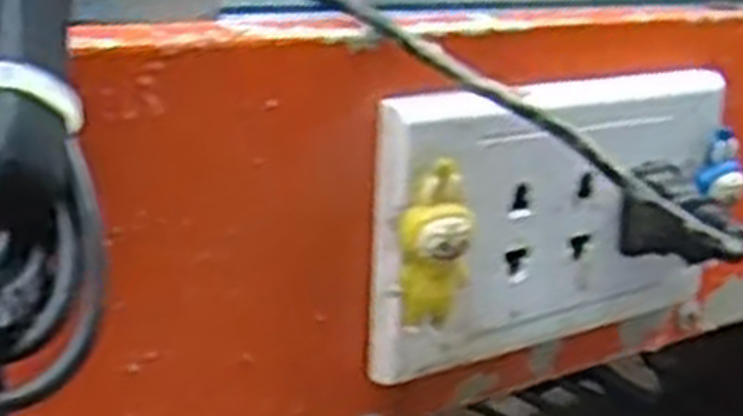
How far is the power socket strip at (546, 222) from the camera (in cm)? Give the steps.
Endpoints: (376, 125), (724, 125)
True size: about 9.1 cm
Size in the image = 724 - 376 = 348 px
Focal length: about 1220 px
Depth = focal length * true size / size in the image = 1220 * 9.1 / 348 = 31.9 cm
